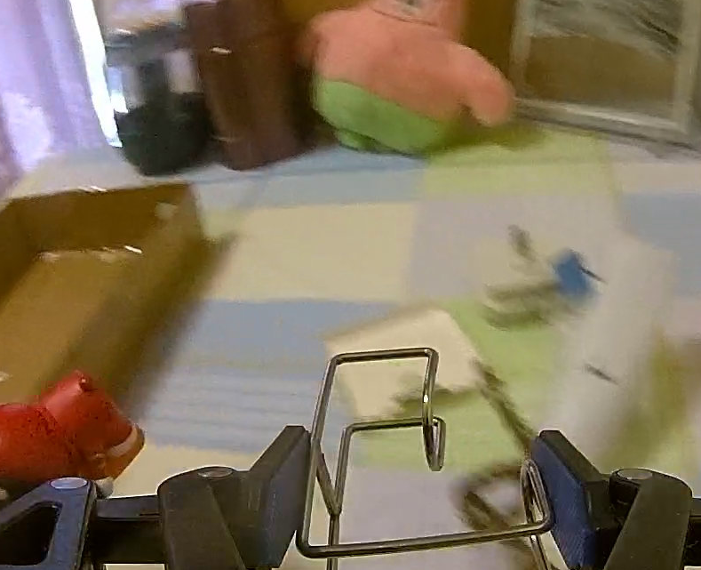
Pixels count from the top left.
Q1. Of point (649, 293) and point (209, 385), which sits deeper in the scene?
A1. point (209, 385)

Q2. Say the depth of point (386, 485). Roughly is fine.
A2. approx. 32 centimeters

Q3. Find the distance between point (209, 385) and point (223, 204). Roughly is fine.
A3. approx. 27 centimeters

